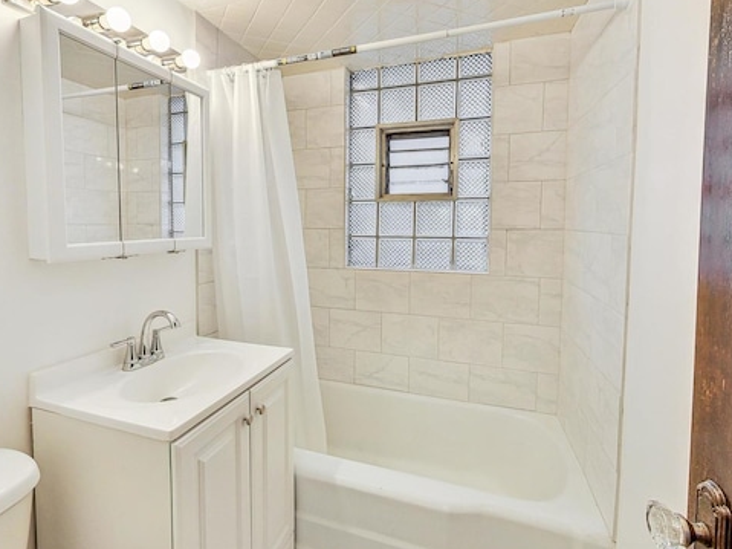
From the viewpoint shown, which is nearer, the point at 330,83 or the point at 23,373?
the point at 23,373

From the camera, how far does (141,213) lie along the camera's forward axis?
145 centimetres

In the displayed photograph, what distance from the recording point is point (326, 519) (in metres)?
1.65

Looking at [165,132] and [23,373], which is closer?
[23,373]

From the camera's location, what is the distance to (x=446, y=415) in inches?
92.7

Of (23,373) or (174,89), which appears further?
(174,89)

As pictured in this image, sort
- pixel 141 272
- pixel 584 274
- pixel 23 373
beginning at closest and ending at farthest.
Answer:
pixel 23 373 → pixel 141 272 → pixel 584 274

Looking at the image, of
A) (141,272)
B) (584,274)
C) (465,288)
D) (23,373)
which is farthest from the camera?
(465,288)

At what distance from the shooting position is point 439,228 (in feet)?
7.99

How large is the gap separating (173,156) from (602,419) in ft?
5.91

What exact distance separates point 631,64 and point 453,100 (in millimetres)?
1112

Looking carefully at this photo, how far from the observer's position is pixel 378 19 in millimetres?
1951

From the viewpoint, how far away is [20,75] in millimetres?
1090

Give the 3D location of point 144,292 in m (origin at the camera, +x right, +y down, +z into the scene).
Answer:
(-0.84, 0.07, 1.55)

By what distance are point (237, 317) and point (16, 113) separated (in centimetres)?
113

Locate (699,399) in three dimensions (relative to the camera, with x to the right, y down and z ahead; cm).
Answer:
(40, 15, 58)

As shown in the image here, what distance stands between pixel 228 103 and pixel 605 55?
1448 mm

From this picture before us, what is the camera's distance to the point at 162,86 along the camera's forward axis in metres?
1.52

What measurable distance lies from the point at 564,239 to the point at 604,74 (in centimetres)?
76

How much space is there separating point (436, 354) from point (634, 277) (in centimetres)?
128

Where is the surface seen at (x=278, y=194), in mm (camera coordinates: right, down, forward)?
(-402, -358, 1937)

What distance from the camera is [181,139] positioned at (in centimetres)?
165

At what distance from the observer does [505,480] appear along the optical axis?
2198 millimetres
